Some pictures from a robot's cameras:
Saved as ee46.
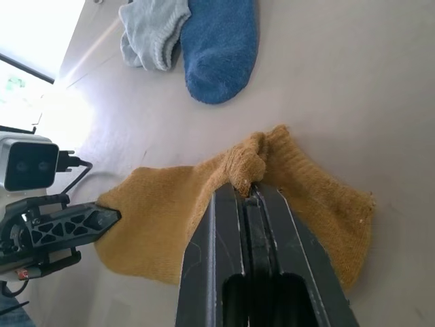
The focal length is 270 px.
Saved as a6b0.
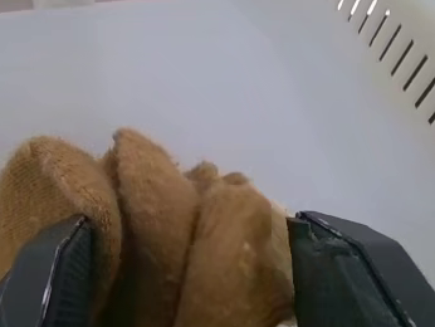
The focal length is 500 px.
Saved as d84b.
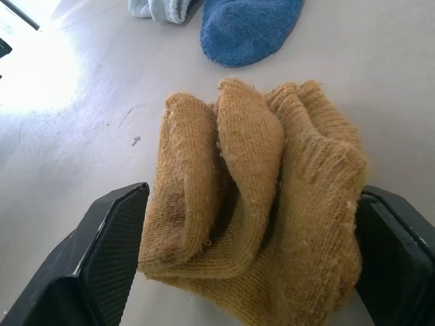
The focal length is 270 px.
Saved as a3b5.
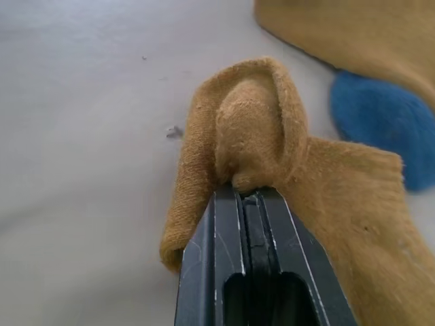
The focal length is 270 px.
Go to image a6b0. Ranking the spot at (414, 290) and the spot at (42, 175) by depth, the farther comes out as the spot at (42, 175).
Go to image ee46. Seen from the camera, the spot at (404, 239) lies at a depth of 4.3 in.
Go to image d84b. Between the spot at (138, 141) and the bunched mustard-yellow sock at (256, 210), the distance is 5.7 in.
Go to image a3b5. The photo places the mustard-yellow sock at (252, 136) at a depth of 3.5 in.
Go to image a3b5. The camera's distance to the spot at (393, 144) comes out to 4.9 in.
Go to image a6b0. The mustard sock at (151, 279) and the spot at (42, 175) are 1.3 in apart.
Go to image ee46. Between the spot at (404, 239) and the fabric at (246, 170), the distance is 2.9 in.
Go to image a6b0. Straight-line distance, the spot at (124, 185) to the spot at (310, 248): 1.6 in.
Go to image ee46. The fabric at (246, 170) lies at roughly 3.8 in from the camera.
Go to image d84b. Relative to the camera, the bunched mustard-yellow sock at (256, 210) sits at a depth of 3.0 in.
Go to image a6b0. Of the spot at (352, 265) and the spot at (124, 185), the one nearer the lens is the spot at (352, 265).
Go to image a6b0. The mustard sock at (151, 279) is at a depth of 3.8 in.
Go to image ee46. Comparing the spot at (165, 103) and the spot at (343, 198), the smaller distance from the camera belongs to the spot at (343, 198).
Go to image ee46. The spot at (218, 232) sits 2.6 in from the camera.
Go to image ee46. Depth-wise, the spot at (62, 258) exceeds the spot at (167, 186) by 1.4 in.
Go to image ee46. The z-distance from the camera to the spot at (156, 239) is 6.6 in.
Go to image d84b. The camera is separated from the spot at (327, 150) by 2.9 in.
